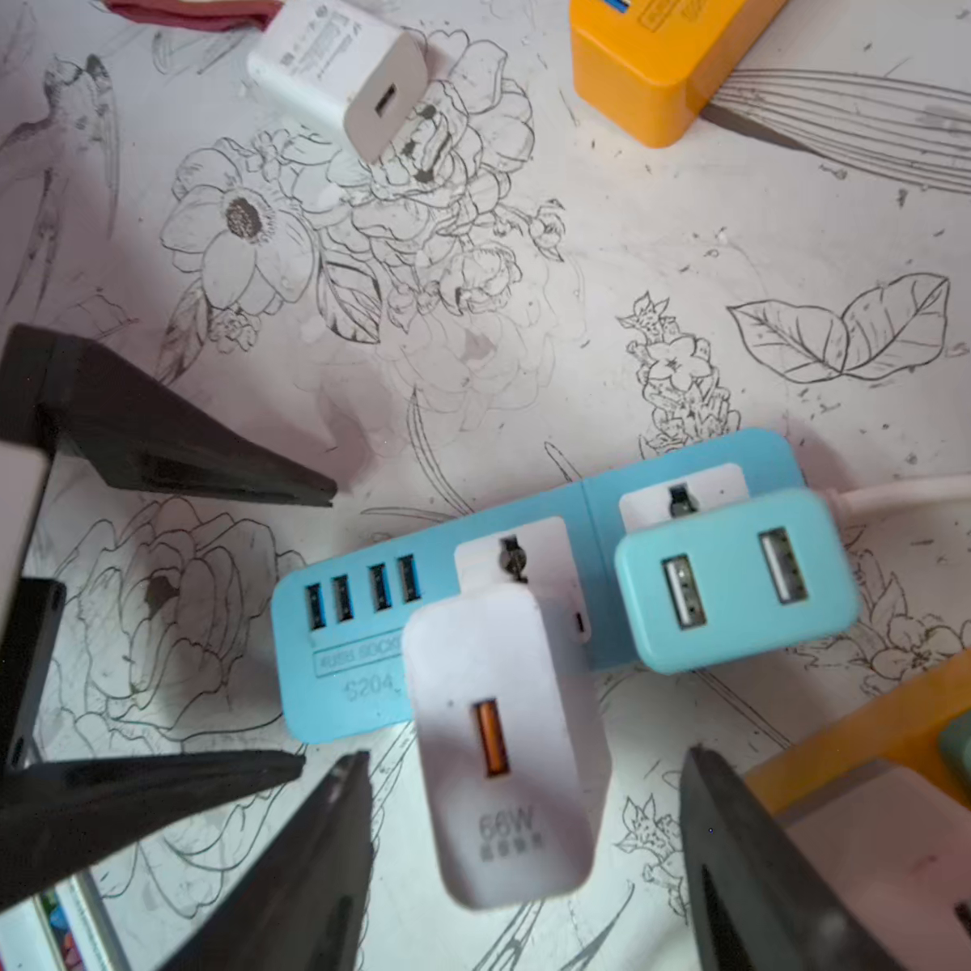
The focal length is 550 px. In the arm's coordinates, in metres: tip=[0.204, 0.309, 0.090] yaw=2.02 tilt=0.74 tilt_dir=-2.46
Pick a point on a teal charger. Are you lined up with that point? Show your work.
Teal charger: pixel (736, 578)
Where the gripper would land if lowered vertically: (530, 788)
Error right in the picture: about 0.038 m
Error up in the picture: about 0.034 m
Picture right, in the arm's axes = (cos(yaw), sin(yaw)) = (cos(2.02), sin(2.02)) = (-0.434, 0.901)
Picture up, in the arm's axes = (-sin(yaw), cos(yaw)) = (-0.901, -0.434)
Move = error right * picture right + error up * picture up = 0.038 * (-0.434, 0.901) + 0.034 * (-0.901, -0.434) = (-0.047, 0.019) m
Target = tip + move = (0.204, 0.309) + (-0.047, 0.019) = (0.157, 0.328) m
Distance to move = sqrt((-0.047)^2 + 0.019^2) = 0.051 m
Lined up (within 0.02 m)? 0.051 >= 0.02, so no
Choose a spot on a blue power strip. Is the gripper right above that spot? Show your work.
Blue power strip: pixel (342, 604)
Where the gripper would land if lowered vertically: (530, 788)
Error right in the picture: about -0.063 m
Error up in the picture: about 0.031 m
Picture right, in the arm's axes = (cos(yaw), sin(yaw)) = (cos(2.02), sin(2.02)) = (-0.434, 0.901)
Picture up, in the arm's axes = (-sin(yaw), cos(yaw)) = (-0.901, -0.434)
Move = error right * picture right + error up * picture up = -0.063 * (-0.434, 0.901) + 0.031 * (-0.901, -0.434) = (-0.001, -0.070) m
Target = tip + move = (0.204, 0.309) + (-0.001, -0.070) = (0.203, 0.239) m
Distance to move = sqrt((-0.001)^2 + (-0.070)^2) = 0.070 m
Lined up (within 0.02 m)? 0.070 >= 0.02, so no
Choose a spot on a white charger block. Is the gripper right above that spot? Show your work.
White charger block: pixel (342, 69)
Where the gripper would land if lowered vertically: (530, 788)
Error right in the picture: about -0.086 m
Error up in the picture: about 0.222 m
Picture right, in the arm's axes = (cos(yaw), sin(yaw)) = (cos(2.02), sin(2.02)) = (-0.434, 0.901)
Picture up, in the arm's axes = (-sin(yaw), cos(yaw)) = (-0.901, -0.434)
Move = error right * picture right + error up * picture up = -0.086 * (-0.434, 0.901) + 0.222 * (-0.901, -0.434) = (-0.163, -0.174) m
Target = tip + move = (0.204, 0.309) + (-0.163, -0.174) = (0.041, 0.135) m
Distance to move = sqrt((-0.163)^2 + (-0.174)^2) = 0.238 m
Lined up (within 0.02 m)? 0.238 >= 0.02, so no
